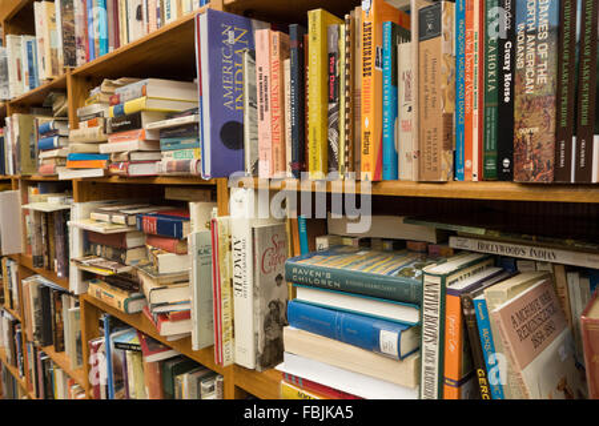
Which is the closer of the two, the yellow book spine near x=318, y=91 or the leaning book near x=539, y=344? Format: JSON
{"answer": "leaning book"}
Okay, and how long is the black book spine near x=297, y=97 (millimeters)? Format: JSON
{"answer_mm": 249}
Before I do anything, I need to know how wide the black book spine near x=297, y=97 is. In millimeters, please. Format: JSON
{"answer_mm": 22}
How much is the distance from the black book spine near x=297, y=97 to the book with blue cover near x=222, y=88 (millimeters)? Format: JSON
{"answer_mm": 156}
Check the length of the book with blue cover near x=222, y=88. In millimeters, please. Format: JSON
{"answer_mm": 289}
